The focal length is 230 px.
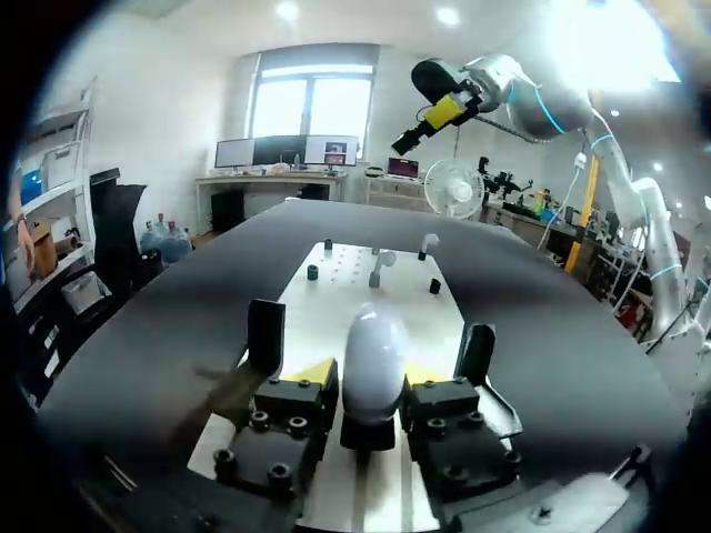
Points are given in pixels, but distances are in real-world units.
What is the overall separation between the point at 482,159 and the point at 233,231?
2.042 meters

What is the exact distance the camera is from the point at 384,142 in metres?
2.510

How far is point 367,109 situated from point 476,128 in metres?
1.375

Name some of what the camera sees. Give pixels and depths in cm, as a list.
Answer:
- earbud case (374,348): 8.3 cm

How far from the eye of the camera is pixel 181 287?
7.48 inches

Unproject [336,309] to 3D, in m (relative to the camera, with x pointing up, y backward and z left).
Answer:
(-0.030, -0.183, 0.024)

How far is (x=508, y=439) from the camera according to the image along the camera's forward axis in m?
0.087

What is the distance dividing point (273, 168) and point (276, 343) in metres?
2.370

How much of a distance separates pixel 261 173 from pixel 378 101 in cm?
163.0

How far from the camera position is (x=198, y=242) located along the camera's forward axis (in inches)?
85.12

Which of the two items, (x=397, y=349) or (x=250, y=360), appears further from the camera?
(x=250, y=360)

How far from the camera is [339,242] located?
1.123 feet

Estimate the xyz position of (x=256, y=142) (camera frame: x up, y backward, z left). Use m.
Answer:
(1.513, -2.219, 1.289)

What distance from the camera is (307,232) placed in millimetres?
374

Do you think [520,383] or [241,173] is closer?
[520,383]

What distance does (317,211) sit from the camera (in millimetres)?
521

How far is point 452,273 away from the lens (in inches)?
11.09

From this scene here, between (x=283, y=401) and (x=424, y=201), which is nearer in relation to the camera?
(x=283, y=401)
